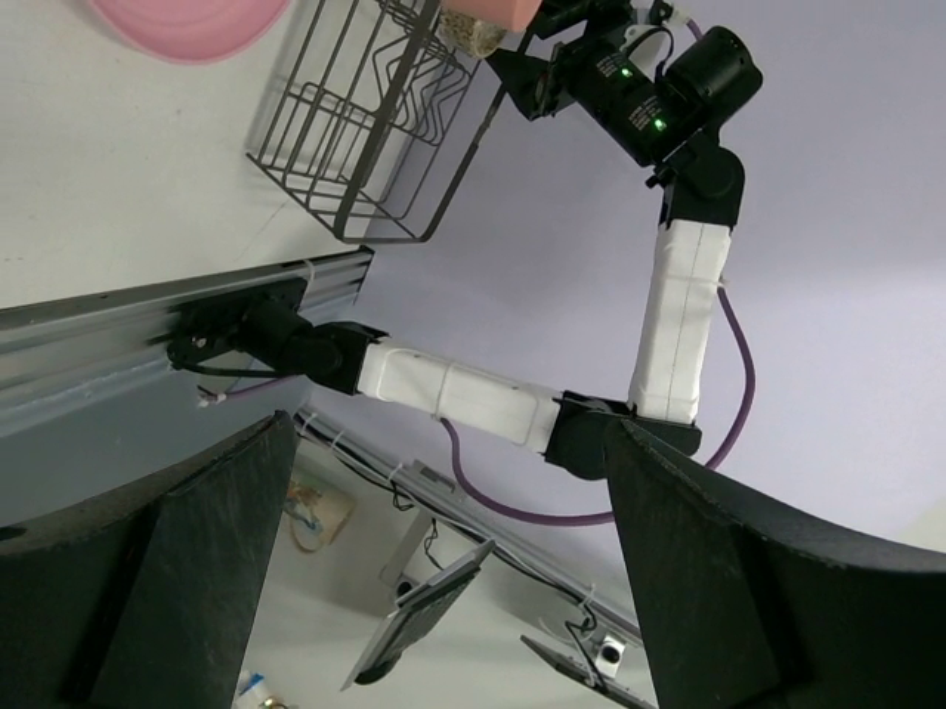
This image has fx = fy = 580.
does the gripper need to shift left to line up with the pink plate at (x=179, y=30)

Yep.

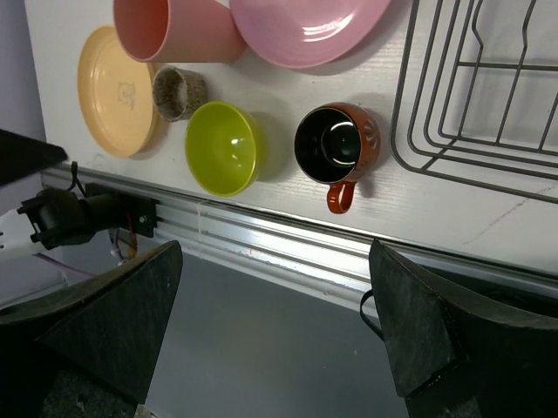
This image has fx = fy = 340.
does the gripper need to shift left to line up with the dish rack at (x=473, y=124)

Nope.

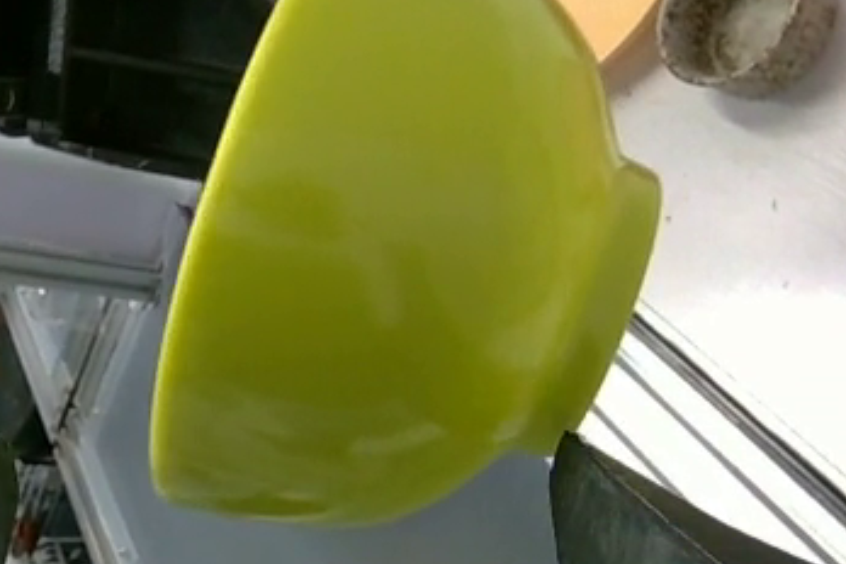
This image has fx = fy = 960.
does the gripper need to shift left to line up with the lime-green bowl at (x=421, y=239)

Nope.

